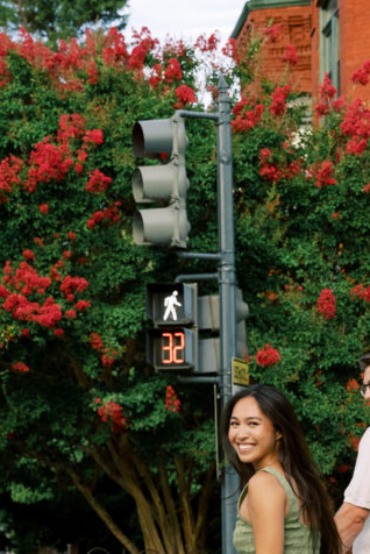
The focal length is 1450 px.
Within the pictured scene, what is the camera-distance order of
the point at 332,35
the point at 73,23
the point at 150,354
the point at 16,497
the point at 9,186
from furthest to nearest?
the point at 73,23 > the point at 16,497 > the point at 332,35 > the point at 9,186 > the point at 150,354

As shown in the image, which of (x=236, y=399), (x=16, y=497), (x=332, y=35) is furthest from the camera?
(x=16, y=497)

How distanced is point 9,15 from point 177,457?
3247 cm

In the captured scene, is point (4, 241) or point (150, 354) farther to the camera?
point (4, 241)

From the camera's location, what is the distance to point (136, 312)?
13.7 m

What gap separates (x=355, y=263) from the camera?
49.8ft

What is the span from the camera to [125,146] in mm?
14237

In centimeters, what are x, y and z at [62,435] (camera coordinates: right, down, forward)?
(-128, 166, 1505)

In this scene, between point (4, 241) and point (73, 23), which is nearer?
point (4, 241)

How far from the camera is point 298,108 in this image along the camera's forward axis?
15612 millimetres

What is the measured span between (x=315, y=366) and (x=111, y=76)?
3.63 metres

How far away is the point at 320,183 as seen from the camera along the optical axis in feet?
48.6

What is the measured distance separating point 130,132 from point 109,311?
6.09ft

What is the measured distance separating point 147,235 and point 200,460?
3651 millimetres

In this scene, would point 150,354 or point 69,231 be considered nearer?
point 150,354

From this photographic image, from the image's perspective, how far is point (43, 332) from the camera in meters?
13.5

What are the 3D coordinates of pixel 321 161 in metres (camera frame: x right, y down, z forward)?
(1.42, -1.20, 15.16)

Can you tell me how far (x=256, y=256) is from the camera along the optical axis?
14561 mm

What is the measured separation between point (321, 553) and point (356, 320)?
9501 millimetres

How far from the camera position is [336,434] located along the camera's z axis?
46.2 ft

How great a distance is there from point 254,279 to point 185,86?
6.76 feet

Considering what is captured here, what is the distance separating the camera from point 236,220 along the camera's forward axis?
47.2 feet

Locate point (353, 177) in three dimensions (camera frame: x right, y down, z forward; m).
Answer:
(1.74, -1.02, 15.02)
